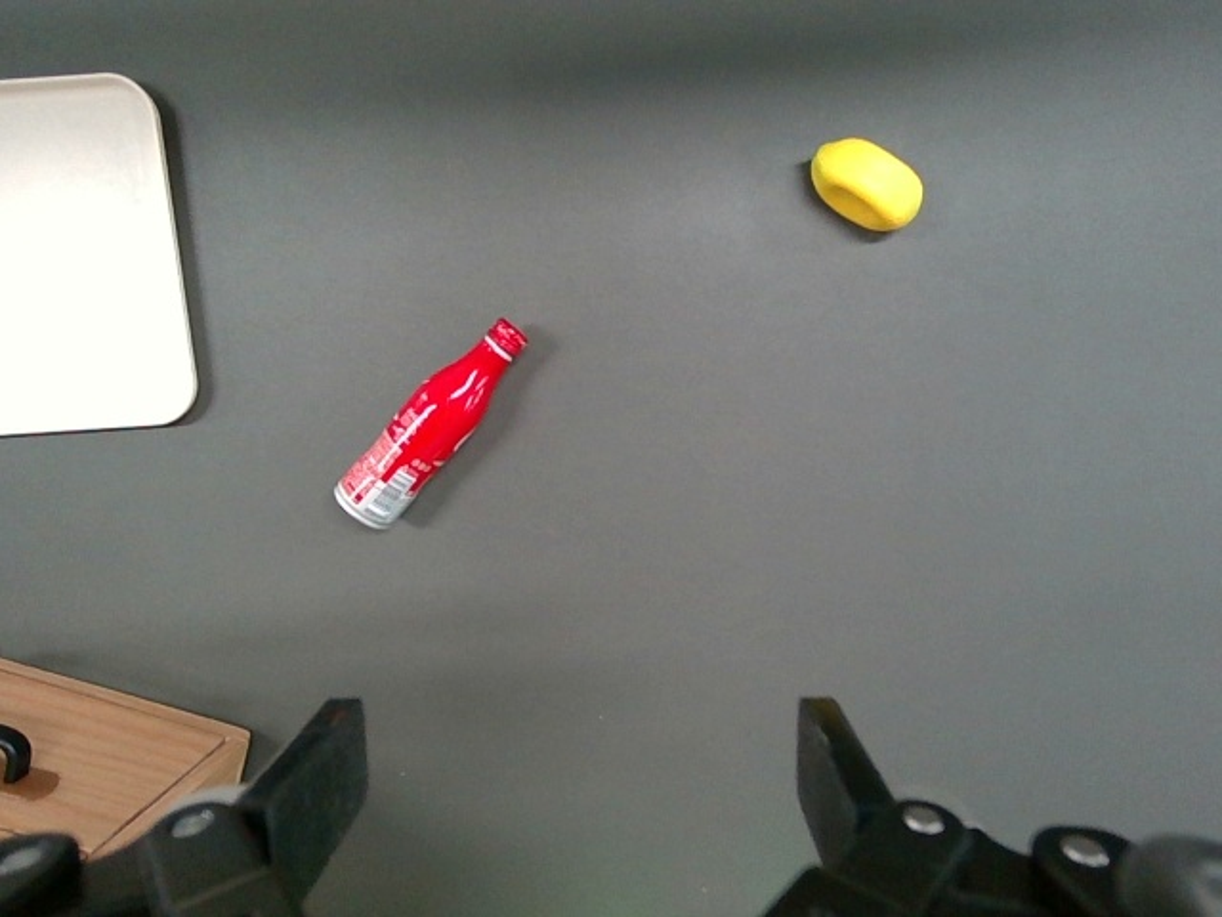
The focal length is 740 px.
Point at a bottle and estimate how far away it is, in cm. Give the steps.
Location: (447, 405)
Opposite edges: (354, 515), (515, 329)
Size in pixels = √((515 − 354)² + (515 − 329)²) = 246 px
True size ≈ 18.3 cm
Distance = focal length × true size / size in pixels = 740 × 18.3 / 246 = 55.0 cm
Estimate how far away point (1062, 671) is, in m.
0.611
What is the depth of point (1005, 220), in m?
0.565
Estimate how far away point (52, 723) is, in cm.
58.2
